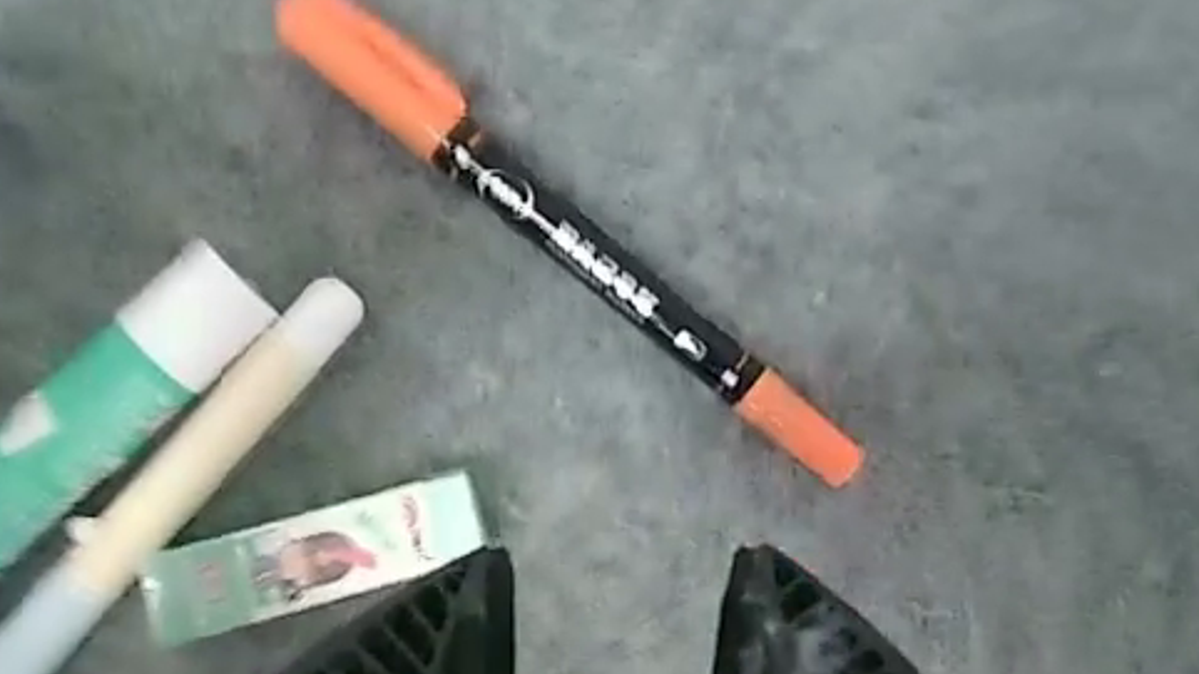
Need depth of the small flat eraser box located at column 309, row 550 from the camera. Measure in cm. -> Its depth is about 19.6 centimetres.
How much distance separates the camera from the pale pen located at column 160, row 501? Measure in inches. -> Depth: 8.0 inches.
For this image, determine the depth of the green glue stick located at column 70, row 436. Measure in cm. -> 19.5 centimetres, roughly.
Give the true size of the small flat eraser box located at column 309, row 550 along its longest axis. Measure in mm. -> My estimate is 59 millimetres.
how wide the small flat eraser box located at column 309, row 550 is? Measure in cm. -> The small flat eraser box located at column 309, row 550: about 1.7 centimetres.
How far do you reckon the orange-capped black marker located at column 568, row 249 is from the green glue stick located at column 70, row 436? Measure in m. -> I'd say 0.094 metres.
